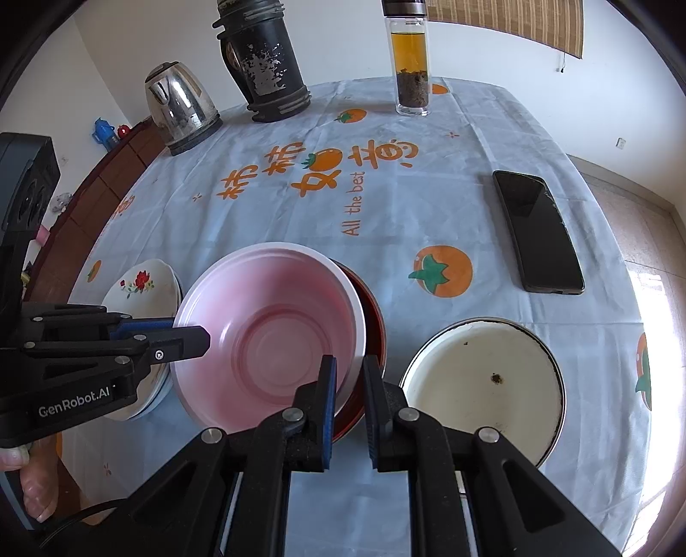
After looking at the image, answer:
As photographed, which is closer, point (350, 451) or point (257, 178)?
point (350, 451)

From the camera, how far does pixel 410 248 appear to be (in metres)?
0.23

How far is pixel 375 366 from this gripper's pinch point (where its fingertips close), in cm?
2.4

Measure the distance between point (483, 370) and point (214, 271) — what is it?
19.6 cm

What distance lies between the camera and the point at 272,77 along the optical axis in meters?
0.35

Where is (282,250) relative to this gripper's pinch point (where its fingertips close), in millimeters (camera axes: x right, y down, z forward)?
(-39, -63, 23)

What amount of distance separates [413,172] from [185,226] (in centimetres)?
31.5

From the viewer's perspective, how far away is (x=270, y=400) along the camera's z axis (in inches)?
6.40

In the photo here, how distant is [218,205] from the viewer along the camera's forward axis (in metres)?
0.32

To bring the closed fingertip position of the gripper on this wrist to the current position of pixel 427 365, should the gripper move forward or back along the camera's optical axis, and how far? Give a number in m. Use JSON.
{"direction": "forward", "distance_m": 0.031}

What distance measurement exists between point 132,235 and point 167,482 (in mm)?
488

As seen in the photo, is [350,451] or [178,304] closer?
[350,451]

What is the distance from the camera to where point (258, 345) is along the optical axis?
17.9 cm

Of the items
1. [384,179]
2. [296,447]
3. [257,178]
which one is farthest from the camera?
[257,178]

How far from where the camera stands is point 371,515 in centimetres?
13.5

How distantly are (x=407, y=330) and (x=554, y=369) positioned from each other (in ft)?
0.37

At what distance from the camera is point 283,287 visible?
0.557ft

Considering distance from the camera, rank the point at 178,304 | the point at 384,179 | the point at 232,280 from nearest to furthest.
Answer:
1. the point at 232,280
2. the point at 178,304
3. the point at 384,179

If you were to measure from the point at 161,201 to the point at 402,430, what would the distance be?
20.57 inches

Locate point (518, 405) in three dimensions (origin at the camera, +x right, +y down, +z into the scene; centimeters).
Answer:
(12.2, 7.8, 14.4)

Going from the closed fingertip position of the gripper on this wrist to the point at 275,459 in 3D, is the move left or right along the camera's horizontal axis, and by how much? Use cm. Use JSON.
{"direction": "left", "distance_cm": 2.0}

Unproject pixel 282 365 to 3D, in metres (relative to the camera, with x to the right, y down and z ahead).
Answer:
(-0.044, 0.048, 0.173)

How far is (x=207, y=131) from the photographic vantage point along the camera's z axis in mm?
479

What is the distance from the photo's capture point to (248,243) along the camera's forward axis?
270mm

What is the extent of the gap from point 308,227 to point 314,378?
0.16 metres

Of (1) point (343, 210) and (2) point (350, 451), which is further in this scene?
(1) point (343, 210)

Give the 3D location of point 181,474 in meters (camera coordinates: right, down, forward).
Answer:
(-0.045, 0.050, 0.049)
